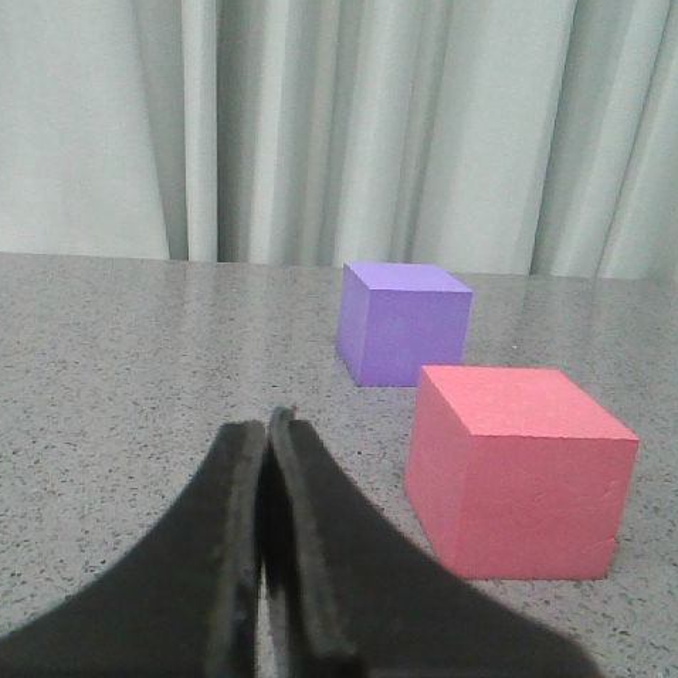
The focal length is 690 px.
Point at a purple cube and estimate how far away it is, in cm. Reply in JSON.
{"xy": [406, 312], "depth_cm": 39.1}
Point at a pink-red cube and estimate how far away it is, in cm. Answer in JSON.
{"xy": [519, 473], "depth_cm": 23.9}
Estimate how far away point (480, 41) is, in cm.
61.8
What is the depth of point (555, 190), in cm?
67.5
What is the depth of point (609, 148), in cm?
64.8
